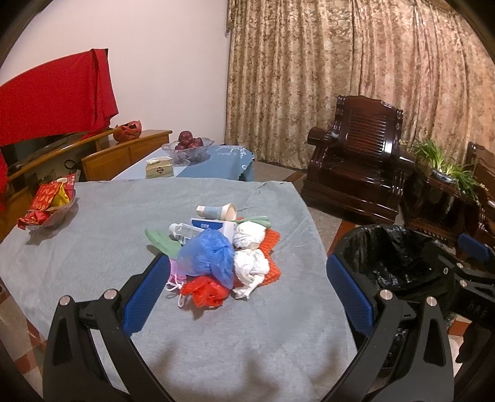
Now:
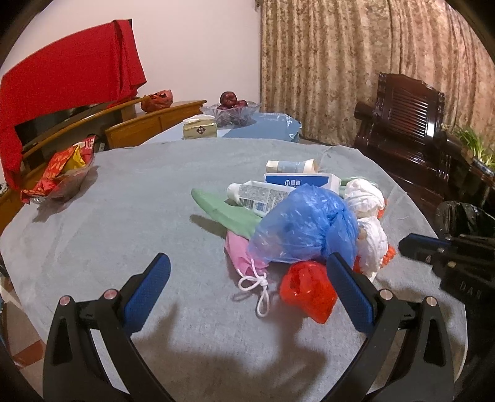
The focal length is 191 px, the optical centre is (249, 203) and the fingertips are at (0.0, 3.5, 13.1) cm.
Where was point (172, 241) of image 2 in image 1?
[130, 263]
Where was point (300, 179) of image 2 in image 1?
[208, 223]
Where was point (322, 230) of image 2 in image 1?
[209, 258]
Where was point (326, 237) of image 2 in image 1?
[210, 262]
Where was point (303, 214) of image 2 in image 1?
[198, 249]
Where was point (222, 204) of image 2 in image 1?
[165, 238]
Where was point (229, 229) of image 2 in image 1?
[167, 255]
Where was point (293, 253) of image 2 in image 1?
[195, 271]
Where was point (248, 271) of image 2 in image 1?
[172, 280]
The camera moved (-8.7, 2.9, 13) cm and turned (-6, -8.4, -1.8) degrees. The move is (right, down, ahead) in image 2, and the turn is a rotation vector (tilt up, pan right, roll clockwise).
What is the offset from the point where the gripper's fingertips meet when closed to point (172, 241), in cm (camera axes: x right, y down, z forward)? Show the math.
In image 1: (130, 263)
Lens distortion: too large to triangulate
Estimated depth ≈ 24.4 cm
Right of the camera ≈ -10.6 cm
Down from the camera ≈ 5.3 cm
Offset = (right, down, depth) − fingertips = (-10.6, 5.3, 24.4) − (0.0, 3.5, 13.1) = (-10.6, 1.8, 11.3) cm
Between the fingers? no
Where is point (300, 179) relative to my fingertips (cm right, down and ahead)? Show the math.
In image 1: (208, 223)
Lens distortion: small
Corrected for the turn = (208, 223) rotated by (6, 8.4, 1.8) degrees = (236, 202)
Shift in x = 236 − 300 = -64 px
Pixels from centre = 236 − 249 = -13 px
Depth = (focal length × move right − pixels from centre × move ahead) / shift = (191 × (-8.7) − (-13) × 13) / (-64) = (-1661.7 − (-169)) / (-64) = -1492.7 / (-64) = 23.3 cm
Right of the camera ≈ 6.4 cm
Down from the camera ≈ -3.0 cm
Offset = (right, down, depth) − fingertips = (6.4, -3.0, 23.3) − (0.0, 3.5, 13.1) = (6.4, -6.5, 10.2) cm
Between the fingers? no
